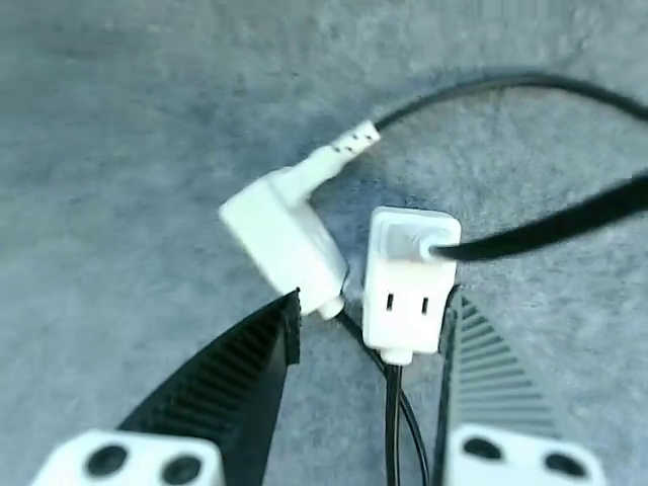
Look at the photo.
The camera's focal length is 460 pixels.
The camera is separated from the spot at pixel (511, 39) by 150 mm.
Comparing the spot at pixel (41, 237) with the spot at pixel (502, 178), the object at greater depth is the spot at pixel (41, 237).
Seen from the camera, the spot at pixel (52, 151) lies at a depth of 202 mm.
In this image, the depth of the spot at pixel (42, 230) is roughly 216 mm.
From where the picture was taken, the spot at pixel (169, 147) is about 190 mm away.
